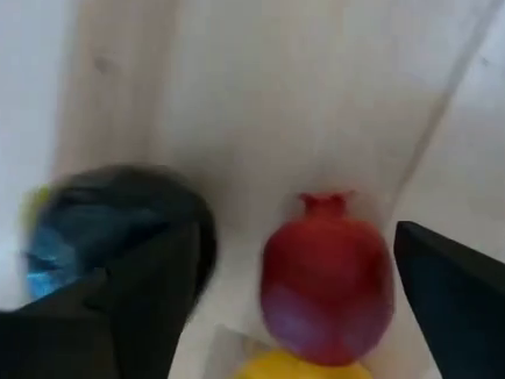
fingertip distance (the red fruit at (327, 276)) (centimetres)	1.4
